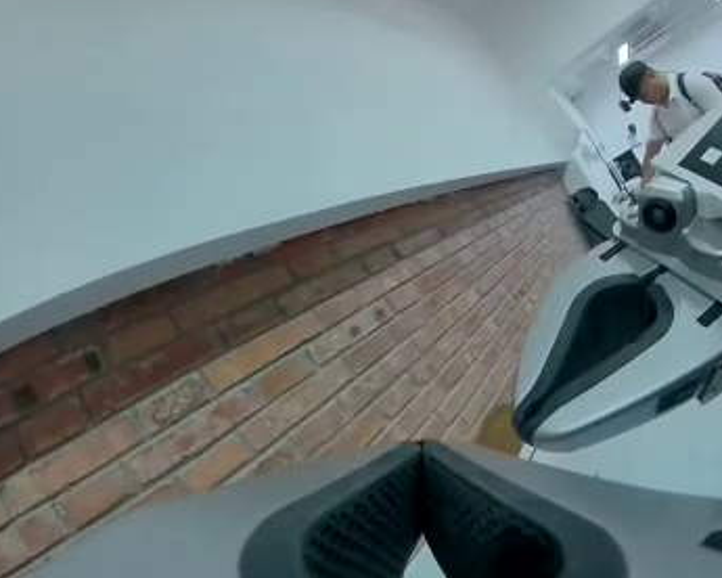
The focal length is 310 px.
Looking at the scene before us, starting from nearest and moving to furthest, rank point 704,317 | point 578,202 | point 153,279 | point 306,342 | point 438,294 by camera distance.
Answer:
point 704,317, point 153,279, point 306,342, point 438,294, point 578,202

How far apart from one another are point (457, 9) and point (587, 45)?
4.036 feet

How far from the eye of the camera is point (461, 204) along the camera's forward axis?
120.5cm

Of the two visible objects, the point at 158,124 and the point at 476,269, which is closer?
the point at 158,124

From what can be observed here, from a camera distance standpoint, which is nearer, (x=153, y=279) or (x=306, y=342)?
(x=153, y=279)

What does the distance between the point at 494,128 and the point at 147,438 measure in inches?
69.40

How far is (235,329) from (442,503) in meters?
0.567

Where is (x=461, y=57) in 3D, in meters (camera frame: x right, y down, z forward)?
(0.589, -1.497, 1.699)

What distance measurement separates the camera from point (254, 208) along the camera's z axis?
538 millimetres

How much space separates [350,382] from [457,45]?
2294 mm

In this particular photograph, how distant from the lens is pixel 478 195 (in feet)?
4.331

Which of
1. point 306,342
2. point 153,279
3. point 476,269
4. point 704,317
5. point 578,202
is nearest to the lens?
point 704,317

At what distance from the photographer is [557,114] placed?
90.65 inches

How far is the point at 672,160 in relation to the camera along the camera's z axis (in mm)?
103

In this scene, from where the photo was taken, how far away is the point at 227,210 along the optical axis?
51.0 centimetres

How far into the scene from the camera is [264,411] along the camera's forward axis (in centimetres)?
55.8

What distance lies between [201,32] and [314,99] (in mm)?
332

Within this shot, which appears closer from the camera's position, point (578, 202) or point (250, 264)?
point (250, 264)

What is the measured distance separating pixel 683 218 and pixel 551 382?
96 millimetres

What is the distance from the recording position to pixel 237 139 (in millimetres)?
573

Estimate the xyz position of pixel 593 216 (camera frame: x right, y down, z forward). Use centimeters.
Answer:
(185.0, -59.9, 209.8)

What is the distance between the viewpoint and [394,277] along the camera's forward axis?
2.801 feet

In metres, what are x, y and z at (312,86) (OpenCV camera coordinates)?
(-0.140, -0.522, 0.755)
